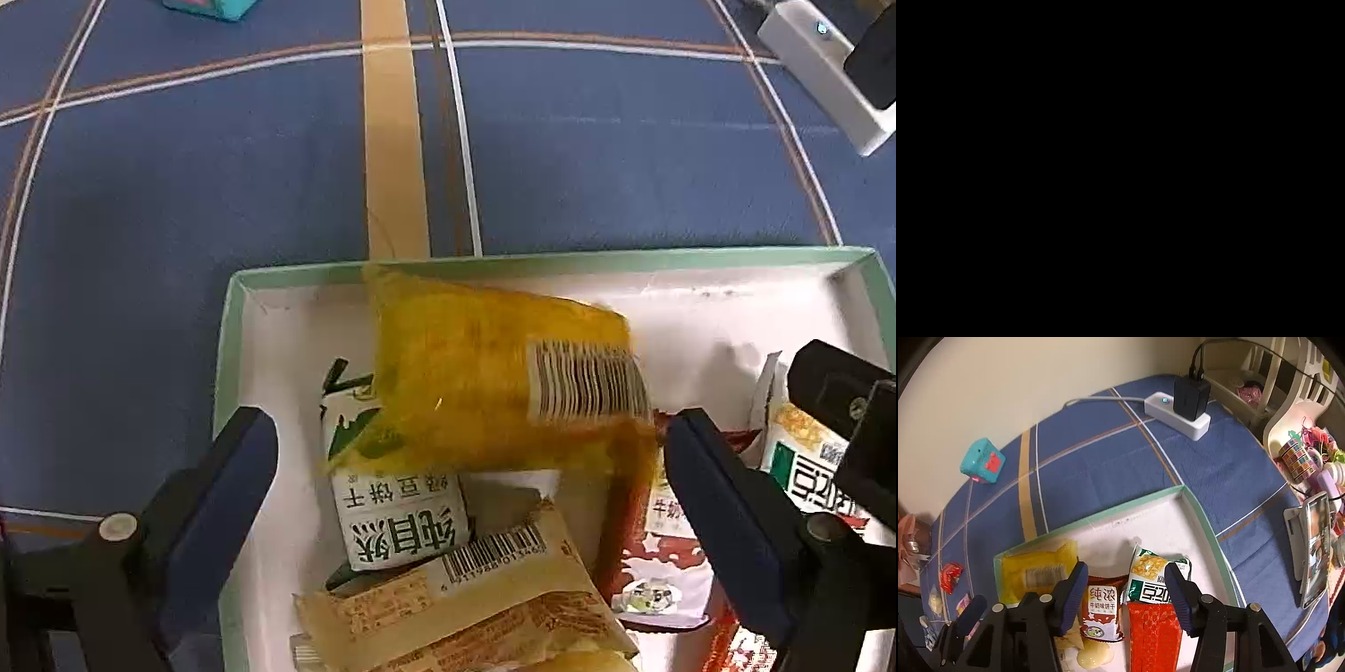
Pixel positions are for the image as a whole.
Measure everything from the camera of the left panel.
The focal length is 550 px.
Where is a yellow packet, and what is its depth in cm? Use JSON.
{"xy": [506, 369], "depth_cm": 13.9}
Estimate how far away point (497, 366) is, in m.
0.14
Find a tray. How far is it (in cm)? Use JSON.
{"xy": [229, 369], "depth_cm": 17.4}
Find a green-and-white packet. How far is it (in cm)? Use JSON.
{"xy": [394, 512], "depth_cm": 15.6}
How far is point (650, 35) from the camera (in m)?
0.30
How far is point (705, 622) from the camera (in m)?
0.15
